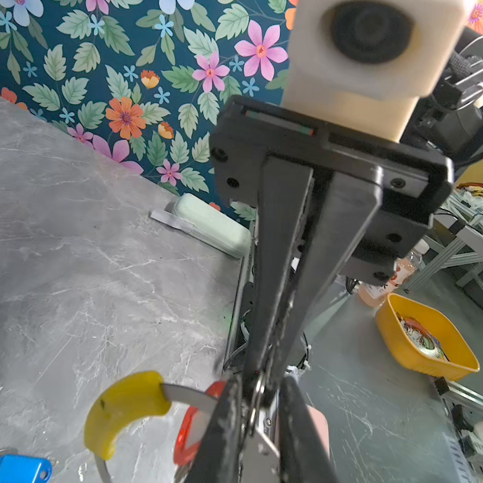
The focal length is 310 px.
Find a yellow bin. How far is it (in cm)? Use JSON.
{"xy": [462, 363], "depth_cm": 74.2}
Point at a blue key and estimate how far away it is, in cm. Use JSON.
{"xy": [19, 472], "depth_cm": 27.7}
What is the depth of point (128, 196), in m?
0.614
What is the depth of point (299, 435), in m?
0.070
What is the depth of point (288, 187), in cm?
12.0
